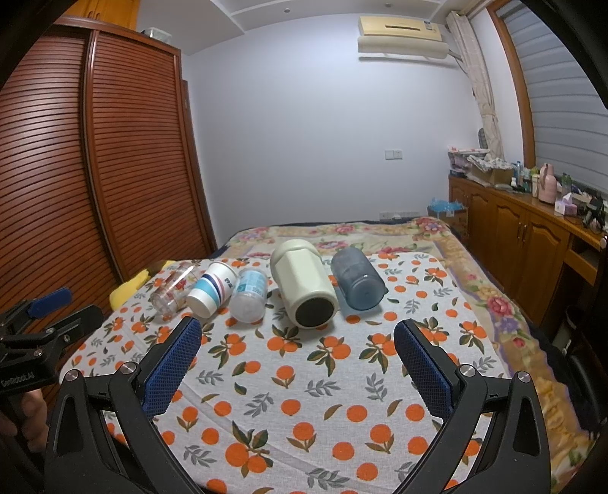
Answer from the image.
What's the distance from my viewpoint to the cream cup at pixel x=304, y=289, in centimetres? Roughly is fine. About 30cm.
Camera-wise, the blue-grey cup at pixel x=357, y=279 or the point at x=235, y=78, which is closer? Going with the blue-grey cup at pixel x=357, y=279.
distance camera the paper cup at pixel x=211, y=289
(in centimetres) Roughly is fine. Estimated at 36cm.
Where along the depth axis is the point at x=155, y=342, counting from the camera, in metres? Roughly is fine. 0.31m, roughly.
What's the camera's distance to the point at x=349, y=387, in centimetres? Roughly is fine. I'd estimate 22cm.
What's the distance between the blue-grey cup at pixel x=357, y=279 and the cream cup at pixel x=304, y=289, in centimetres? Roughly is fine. Best guess: 8cm.
